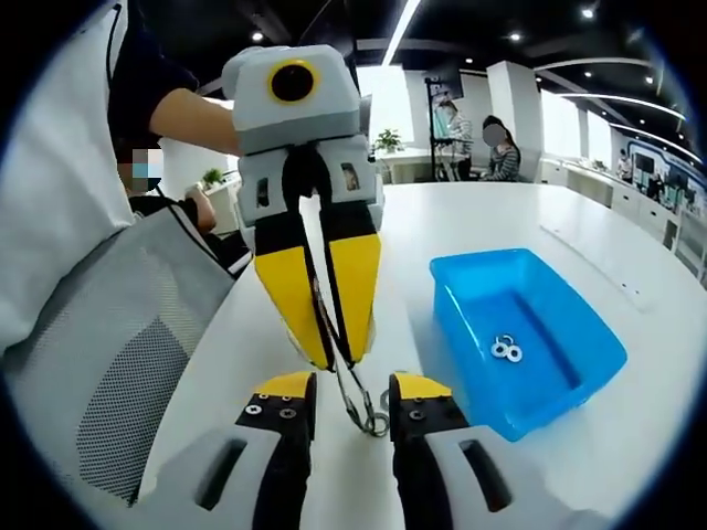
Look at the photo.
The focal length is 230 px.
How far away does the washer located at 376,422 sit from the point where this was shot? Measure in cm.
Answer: 13.3
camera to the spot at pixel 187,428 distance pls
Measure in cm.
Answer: 12.1
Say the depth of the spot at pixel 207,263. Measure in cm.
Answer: 29.3
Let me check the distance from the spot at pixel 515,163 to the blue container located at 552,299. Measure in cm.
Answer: 203.1
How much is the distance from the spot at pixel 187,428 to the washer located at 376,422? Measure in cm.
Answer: 15.7
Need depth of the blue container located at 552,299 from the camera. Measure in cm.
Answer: 15.9
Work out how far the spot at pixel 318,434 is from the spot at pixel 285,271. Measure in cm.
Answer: 12.0
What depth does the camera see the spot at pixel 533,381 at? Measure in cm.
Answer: 12.6
